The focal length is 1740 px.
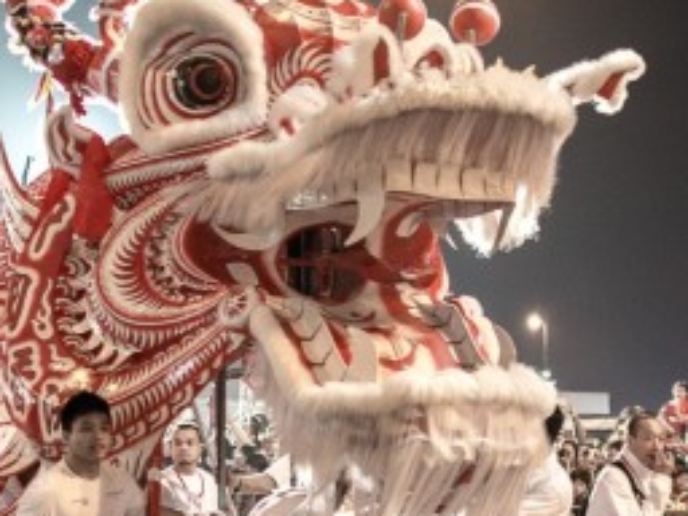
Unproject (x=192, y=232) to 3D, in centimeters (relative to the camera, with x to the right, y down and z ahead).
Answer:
(-55, -9, 634)

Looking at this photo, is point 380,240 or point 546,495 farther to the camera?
point 546,495

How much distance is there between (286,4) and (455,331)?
5.40ft

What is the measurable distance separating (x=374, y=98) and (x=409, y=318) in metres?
0.88

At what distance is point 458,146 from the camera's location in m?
5.39

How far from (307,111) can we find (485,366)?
1.03 meters

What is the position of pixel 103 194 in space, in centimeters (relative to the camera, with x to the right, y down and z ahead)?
(-94, -25, 680)

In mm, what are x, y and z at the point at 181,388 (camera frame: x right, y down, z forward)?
(-616, 492, 6618)

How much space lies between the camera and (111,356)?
22.2ft

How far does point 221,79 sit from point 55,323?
4.28ft

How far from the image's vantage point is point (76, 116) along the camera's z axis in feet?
23.5

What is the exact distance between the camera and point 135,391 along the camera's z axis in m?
6.72

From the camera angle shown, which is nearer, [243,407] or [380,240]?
[380,240]

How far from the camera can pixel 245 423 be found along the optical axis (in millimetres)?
21500

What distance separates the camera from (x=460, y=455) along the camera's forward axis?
5.34 m

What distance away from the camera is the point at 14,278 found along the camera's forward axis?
7.10m

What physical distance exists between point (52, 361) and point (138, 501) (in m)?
0.65

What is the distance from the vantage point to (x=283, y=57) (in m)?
6.46

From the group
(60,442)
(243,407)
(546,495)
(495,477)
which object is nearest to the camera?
(495,477)

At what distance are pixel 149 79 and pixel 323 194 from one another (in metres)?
1.02

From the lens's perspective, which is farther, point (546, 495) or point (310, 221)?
point (546, 495)

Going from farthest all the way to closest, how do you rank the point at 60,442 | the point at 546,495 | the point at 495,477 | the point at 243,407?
1. the point at 243,407
2. the point at 546,495
3. the point at 60,442
4. the point at 495,477

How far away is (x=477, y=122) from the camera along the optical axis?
537 centimetres
